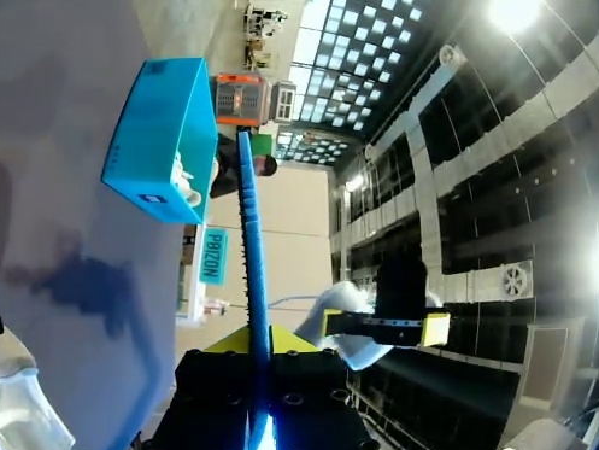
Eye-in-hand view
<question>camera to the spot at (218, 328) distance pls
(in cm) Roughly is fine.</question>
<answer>198</answer>
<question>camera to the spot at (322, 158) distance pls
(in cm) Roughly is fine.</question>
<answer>882</answer>
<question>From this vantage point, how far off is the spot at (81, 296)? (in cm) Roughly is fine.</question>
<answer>29</answer>
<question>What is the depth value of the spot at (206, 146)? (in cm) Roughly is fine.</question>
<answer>76</answer>
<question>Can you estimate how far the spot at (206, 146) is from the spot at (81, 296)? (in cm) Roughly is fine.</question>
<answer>60</answer>
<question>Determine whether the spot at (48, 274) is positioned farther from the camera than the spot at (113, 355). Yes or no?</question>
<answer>no</answer>
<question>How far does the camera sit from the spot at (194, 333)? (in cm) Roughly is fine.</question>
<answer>190</answer>
